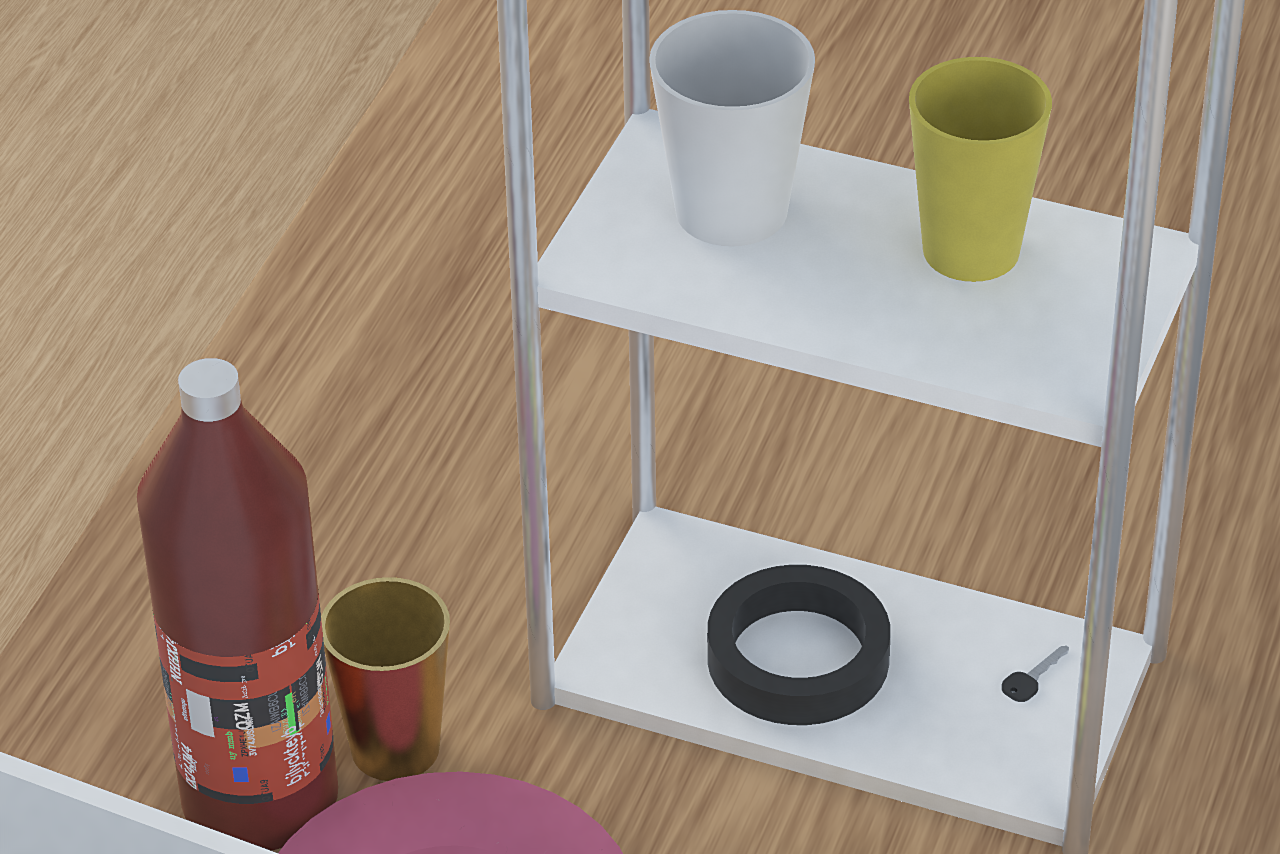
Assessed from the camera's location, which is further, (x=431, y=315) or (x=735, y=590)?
(x=431, y=315)

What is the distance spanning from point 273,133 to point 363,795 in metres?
1.818

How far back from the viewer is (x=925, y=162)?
185.6 cm

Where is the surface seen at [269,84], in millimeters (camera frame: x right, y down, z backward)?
(-384, -355, -3839)

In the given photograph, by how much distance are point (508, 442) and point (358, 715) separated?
294 millimetres

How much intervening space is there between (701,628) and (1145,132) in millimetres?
555

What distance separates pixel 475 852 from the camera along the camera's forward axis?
6.654ft

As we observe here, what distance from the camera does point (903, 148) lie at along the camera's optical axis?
248.5 cm

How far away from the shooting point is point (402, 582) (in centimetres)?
204.6

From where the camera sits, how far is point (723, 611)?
2.114m

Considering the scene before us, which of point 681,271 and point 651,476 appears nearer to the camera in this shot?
point 681,271

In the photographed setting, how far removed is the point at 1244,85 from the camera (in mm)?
2531

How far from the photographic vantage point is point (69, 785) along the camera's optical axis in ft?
5.837

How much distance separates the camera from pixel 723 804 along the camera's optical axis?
2.057m

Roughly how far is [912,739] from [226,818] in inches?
15.11

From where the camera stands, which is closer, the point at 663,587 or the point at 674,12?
the point at 663,587

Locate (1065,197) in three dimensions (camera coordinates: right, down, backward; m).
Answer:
(0.281, -0.152, -2.444)
